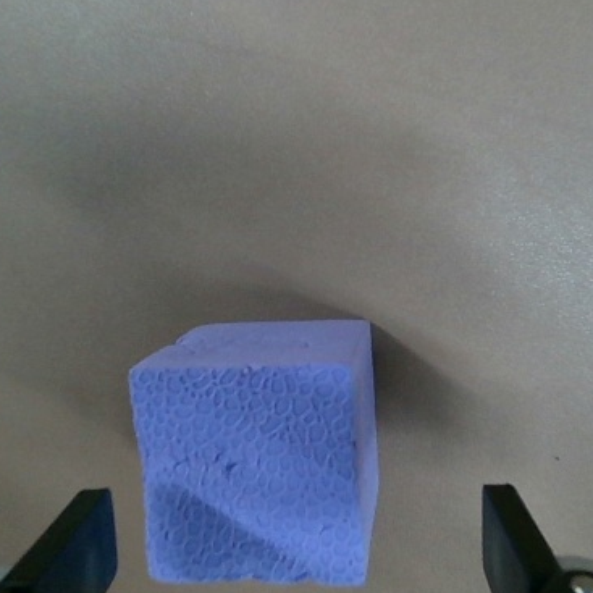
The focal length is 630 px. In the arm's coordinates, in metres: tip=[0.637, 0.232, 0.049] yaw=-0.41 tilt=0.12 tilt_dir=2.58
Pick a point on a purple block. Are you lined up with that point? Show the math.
Purple block: pixel (252, 411)
Spot straight below the gripper: (300, 495)
Offset right in the image: about -0.008 m
Offset up in the image: about 0.027 m
Image right, in the arm's axes = (cos(yaw), sin(yaw)) = (cos(-0.41), sin(-0.41)) = (0.917, -0.399)
Image up, in the arm's axes = (-sin(yaw), cos(yaw)) = (0.399, 0.917)
Move = offset right * image right + offset up * image up = -0.008 * (0.917, -0.399) + 0.027 * (0.399, 0.917) = (0.003, 0.028) m
Target = tip + move = (0.637, 0.232) + (0.003, 0.028) = (0.640, 0.260) m
Distance to move = sqrt(0.003^2 + 0.028^2) = 0.028 m
Lined up (within 0.02 m)? 0.028 >= 0.02, so no
